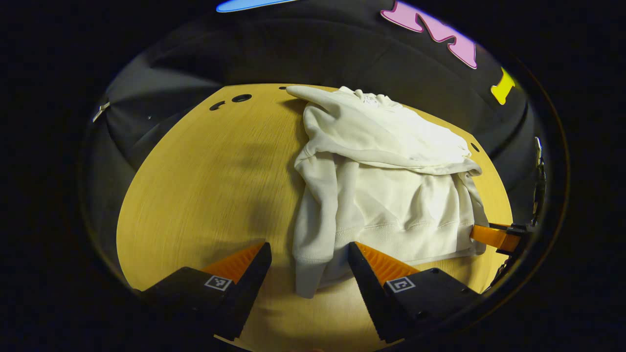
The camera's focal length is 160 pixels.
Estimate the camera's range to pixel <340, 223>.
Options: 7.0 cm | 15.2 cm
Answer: 15.2 cm
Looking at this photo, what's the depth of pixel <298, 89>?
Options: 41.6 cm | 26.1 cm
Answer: 26.1 cm
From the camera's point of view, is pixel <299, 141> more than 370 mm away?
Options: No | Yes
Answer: No
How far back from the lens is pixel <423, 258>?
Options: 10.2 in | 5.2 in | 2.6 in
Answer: 5.2 in
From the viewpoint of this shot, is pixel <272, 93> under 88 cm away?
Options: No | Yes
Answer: Yes
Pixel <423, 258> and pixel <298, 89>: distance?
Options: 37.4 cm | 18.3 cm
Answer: 37.4 cm
